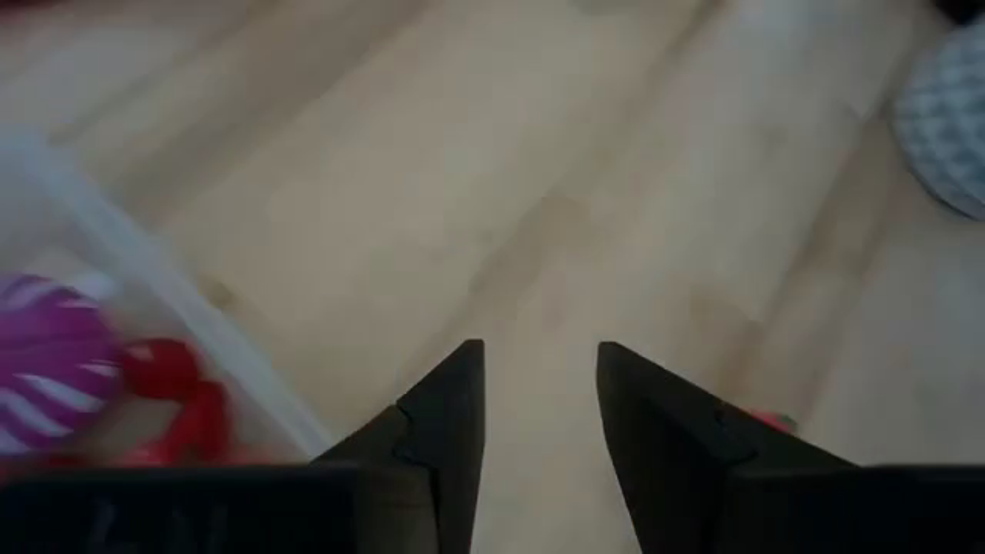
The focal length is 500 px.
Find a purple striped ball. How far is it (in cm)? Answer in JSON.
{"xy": [59, 374], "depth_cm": 14.4}
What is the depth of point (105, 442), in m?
0.174
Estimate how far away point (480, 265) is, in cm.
23.4
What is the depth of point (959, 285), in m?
0.333
